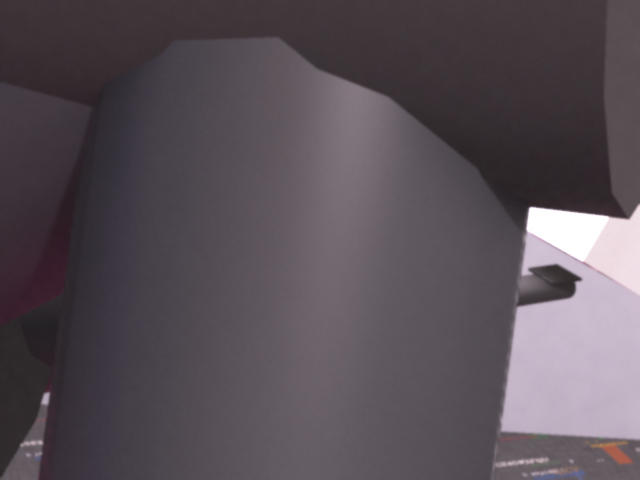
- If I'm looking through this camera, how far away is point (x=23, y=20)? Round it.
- ~23 cm.
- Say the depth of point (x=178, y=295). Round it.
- ~22 cm.
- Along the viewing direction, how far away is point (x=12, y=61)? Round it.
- ~24 cm.
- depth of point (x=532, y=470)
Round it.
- ~319 cm.
